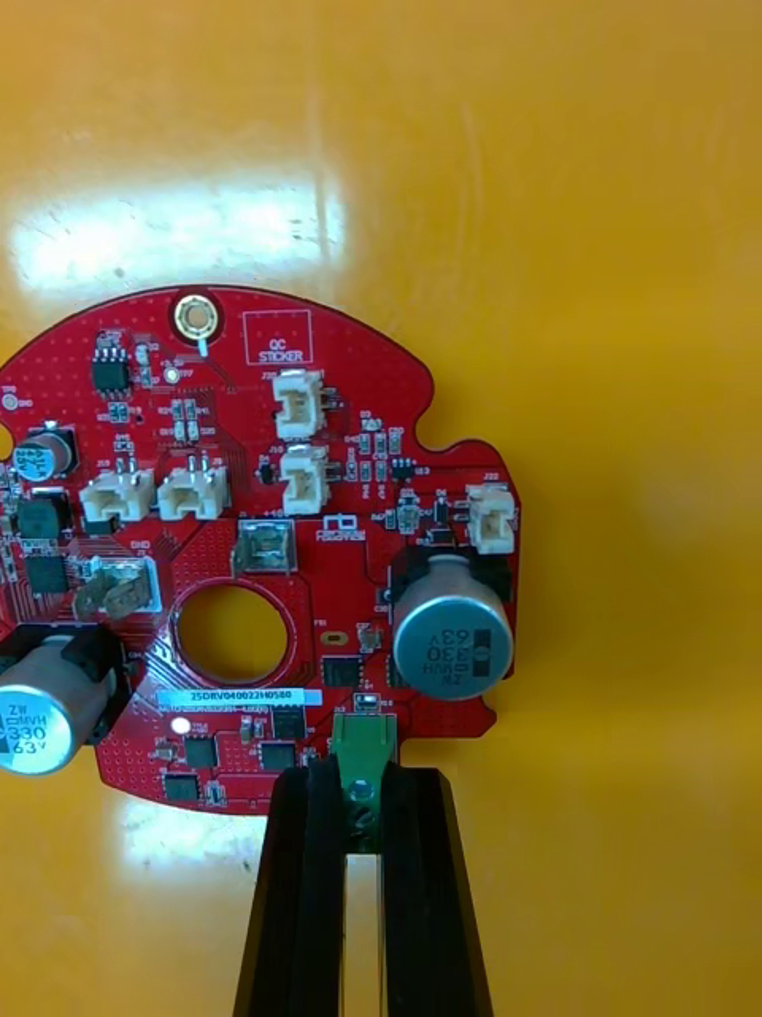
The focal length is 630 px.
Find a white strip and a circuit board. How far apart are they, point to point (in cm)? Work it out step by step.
White strip: at (170, 701), depth ≈ 10.7 cm
Circuit board: at (138, 456), depth ≈ 9.8 cm
Difference in the image plane ≈ 4.2 cm
Depth difference = 10.7 - 9.8 = 0.9 cm
Distance = √(difference in the image plane² + depth difference²) = √(4.2² + 0.9²) = 4.3 cm
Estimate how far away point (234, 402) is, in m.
0.095
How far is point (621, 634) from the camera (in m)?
0.108
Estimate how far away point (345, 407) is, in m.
0.095
